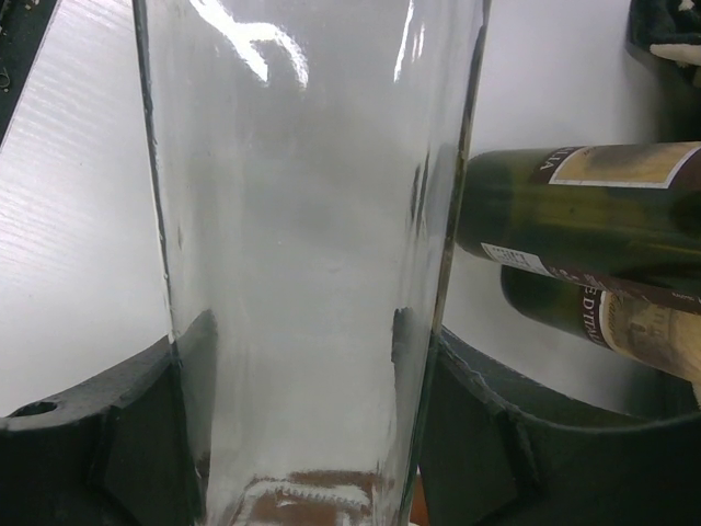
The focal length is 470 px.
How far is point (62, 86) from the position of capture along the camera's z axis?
0.723ft

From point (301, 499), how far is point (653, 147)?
0.722ft

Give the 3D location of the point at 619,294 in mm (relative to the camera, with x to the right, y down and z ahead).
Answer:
(130, 15, 239)

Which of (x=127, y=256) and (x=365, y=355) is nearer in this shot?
(x=365, y=355)

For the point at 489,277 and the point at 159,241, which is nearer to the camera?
the point at 159,241

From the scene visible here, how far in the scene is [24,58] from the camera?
212 millimetres

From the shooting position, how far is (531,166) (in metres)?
0.271

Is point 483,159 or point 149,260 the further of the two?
point 483,159

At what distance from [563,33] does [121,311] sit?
35.2 cm

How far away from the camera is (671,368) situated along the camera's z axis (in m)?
0.267

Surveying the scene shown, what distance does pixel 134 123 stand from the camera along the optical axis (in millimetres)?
237

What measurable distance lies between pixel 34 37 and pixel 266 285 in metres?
0.216

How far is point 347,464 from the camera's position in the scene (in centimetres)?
9.1

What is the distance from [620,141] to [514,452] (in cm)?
40.6

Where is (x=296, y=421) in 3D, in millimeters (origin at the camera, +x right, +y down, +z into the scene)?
(-10, 30, 89)

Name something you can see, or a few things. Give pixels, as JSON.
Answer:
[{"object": "bottle", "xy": [301, 186]}]

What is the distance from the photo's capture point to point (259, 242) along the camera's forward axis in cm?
8.6

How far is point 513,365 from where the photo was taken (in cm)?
39.2
